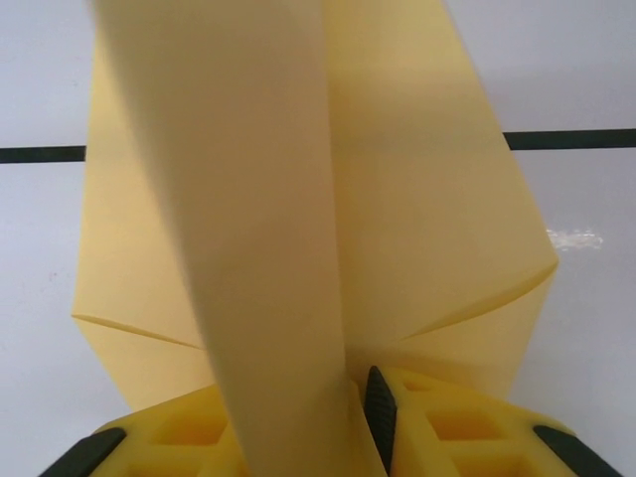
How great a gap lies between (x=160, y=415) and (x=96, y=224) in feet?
0.17

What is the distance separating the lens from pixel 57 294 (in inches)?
3.99

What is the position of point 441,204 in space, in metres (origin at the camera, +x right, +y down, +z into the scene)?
(0.028, -0.009, 0.088)

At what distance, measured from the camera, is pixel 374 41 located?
0.09m

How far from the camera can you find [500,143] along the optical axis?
0.09 meters

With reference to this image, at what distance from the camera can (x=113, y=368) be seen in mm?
100

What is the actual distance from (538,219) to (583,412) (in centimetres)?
4.5

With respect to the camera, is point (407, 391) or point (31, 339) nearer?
point (407, 391)

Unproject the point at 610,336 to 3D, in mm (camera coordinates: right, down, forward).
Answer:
(65, 21, 86)

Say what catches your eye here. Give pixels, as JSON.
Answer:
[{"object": "yellow paper", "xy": [299, 199]}]

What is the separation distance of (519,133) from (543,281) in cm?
3.3

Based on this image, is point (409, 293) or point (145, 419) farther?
point (409, 293)

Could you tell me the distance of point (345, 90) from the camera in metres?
0.09

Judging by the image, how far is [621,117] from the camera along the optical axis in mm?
83

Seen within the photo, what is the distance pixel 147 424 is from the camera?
0.07m

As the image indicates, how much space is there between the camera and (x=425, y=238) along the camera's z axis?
3.48 inches

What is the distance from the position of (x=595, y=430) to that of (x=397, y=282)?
56 mm
